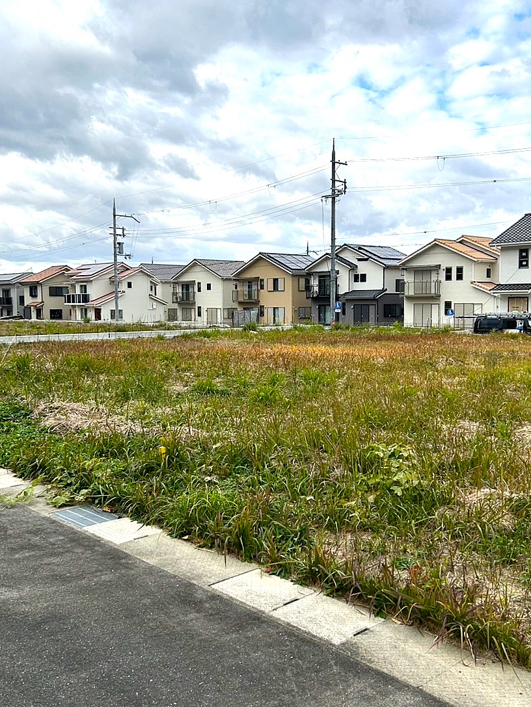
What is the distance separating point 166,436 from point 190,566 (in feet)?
8.61

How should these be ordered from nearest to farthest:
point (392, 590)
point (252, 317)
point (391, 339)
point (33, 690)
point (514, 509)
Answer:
point (33, 690) < point (392, 590) < point (514, 509) < point (391, 339) < point (252, 317)

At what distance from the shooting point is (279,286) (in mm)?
60502

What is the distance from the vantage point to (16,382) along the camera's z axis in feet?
35.8

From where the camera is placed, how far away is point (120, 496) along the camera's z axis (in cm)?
529

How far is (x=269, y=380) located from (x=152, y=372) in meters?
2.39

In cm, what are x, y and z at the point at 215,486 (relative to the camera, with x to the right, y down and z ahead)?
(-42, 111, 524)

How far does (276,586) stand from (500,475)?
7.65 feet

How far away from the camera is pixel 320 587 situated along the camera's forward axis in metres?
3.67

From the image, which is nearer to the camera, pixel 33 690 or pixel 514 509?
pixel 33 690

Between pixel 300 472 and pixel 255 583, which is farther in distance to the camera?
pixel 300 472

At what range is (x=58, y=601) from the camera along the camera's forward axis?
11.6 ft

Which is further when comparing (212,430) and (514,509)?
(212,430)

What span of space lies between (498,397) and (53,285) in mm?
75816

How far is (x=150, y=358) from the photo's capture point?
14.5 metres

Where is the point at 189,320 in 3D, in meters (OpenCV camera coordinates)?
(-8.38, -3.67, 69.07)

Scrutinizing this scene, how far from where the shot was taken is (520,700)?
8.64 feet

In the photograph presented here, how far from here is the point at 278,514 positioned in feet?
14.7

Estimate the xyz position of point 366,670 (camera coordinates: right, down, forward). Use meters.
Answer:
(0.46, 1.43, 2.86)

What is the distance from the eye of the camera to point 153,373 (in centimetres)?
1156

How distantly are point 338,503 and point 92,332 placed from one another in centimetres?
2928

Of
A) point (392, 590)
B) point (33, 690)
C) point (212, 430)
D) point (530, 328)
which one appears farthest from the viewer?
point (530, 328)

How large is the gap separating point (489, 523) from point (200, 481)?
2333mm
